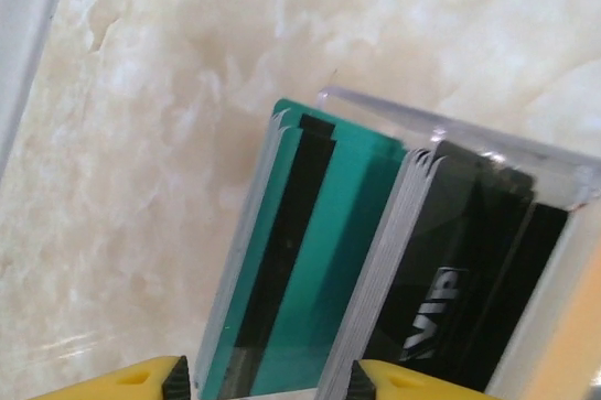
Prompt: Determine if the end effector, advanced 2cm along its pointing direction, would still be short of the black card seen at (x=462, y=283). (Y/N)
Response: Y

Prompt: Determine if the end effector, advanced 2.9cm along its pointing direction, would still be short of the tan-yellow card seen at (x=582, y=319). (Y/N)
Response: N

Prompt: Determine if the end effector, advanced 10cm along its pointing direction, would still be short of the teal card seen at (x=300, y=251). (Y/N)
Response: N

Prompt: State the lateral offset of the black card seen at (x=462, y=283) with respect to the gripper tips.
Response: right: 0.055m

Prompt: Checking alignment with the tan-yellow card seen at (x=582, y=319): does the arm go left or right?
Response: right

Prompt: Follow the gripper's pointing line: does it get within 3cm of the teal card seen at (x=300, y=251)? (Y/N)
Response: Y

